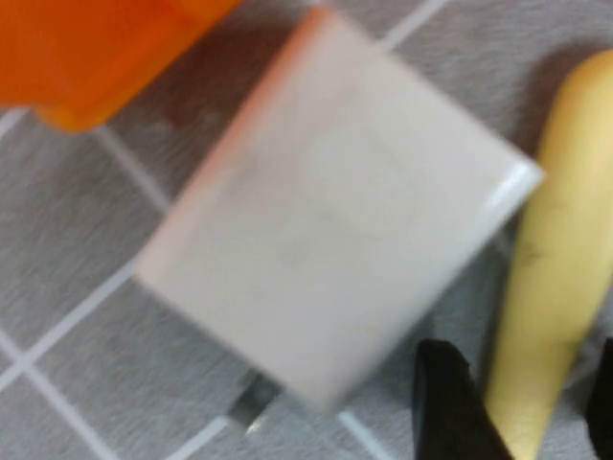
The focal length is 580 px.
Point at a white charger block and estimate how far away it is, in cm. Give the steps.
Position in the image: (351, 189)
Edge pixels: (230, 347), (432, 87)
Apparent size = sqrt((432 - 230)^2 + (347 - 87)^2) = 329 px
Physical size ≈ 5.2 cm
Depth = focal length * physical size / apparent size = 580 * 5.2 / 329 = 9.2 cm
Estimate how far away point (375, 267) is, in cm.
9.2
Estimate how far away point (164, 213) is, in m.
0.120
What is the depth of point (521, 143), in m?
0.113
